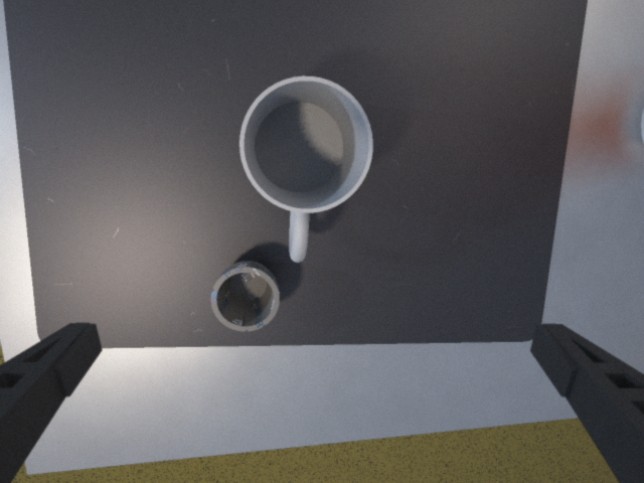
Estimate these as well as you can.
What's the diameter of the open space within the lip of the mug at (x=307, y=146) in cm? 7 cm.
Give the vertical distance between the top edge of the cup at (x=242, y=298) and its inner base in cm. 4 cm.
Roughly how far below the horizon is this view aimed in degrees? 77 degrees.
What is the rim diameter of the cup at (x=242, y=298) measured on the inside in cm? 4 cm.
